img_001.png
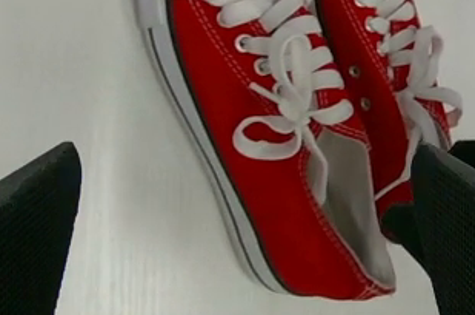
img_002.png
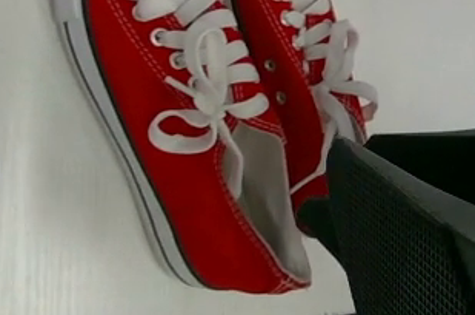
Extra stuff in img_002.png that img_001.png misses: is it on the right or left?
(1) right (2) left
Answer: (1) right
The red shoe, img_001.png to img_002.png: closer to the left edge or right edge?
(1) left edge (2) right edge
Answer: (1) left edge
